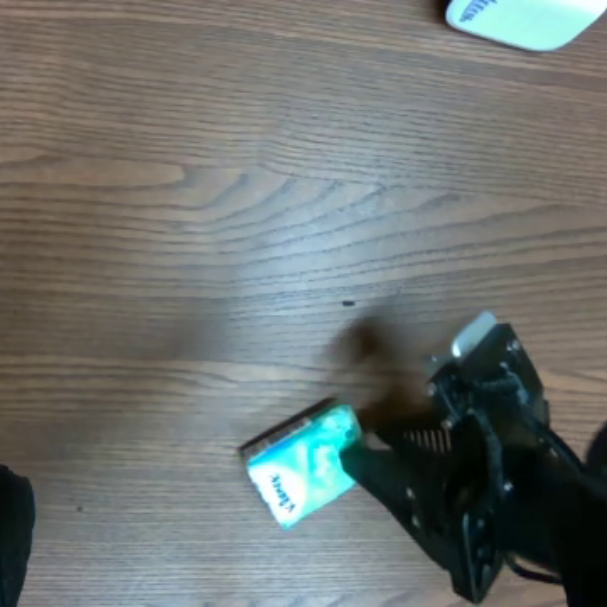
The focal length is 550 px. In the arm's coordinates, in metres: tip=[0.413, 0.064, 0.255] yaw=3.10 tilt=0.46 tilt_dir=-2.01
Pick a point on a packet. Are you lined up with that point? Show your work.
Packet: pixel (300, 472)
Spot straight below the gripper: (209, 341)
Offset right in the image ≈ 0.056 m
Offset up in the image ≈ -0.080 m
Image right, in the arm's axes = (cos(yaw), sin(yaw)) = (cos(3.10), sin(3.10)) = (-0.999, 0.042)
Image up, in the arm's axes = (-sin(yaw), cos(yaw)) = (-0.042, -0.999)
Move = offset right * image right + offset up * image up = 0.056 * (-0.999, 0.042) + (-0.080) * (-0.042, -0.999) = (-0.053, 0.082) m
New position = tip + move = (0.413, 0.064) + (-0.053, 0.082) = (0.360, 0.146) m
Length of the move = sqrt((-0.053)^2 + 0.082^2) = 0.098 m
Lined up (within 0.02 m)? 0.098 >= 0.02, so no
